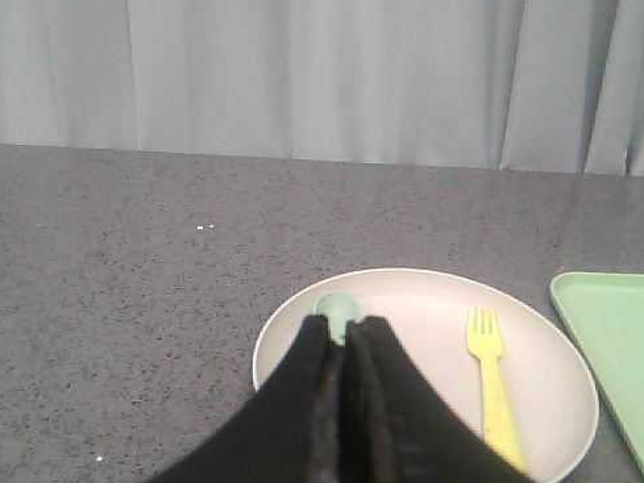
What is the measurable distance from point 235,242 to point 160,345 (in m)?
0.153

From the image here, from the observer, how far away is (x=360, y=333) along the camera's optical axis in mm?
113

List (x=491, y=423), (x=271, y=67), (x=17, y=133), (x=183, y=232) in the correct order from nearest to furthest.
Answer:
(x=491, y=423) < (x=183, y=232) < (x=271, y=67) < (x=17, y=133)

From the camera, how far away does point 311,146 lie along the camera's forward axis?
0.782 m

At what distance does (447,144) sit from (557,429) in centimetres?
43.2

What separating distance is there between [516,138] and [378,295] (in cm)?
34.8

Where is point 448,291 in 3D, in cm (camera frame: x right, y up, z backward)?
(10.2, -4.0, -51.9)

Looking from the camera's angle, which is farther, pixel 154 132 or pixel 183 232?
pixel 154 132

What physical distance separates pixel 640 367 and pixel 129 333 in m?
0.380

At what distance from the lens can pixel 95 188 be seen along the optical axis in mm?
696

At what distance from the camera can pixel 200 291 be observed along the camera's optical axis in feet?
1.784

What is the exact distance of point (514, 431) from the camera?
0.403 m

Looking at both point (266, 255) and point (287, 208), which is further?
point (287, 208)

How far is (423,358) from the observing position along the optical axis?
472mm

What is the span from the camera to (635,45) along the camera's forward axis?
701mm

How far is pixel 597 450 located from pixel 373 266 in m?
0.243

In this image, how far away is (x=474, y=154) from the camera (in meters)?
0.778

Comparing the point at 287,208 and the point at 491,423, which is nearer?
the point at 491,423

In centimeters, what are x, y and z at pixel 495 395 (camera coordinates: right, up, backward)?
(11.5, -10.2, -42.9)

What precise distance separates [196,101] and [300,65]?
130 mm

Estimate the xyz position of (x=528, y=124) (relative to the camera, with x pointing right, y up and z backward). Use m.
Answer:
(0.244, 0.138, -0.749)

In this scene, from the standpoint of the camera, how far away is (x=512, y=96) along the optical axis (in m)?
0.732

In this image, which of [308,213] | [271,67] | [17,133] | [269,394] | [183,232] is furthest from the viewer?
[17,133]
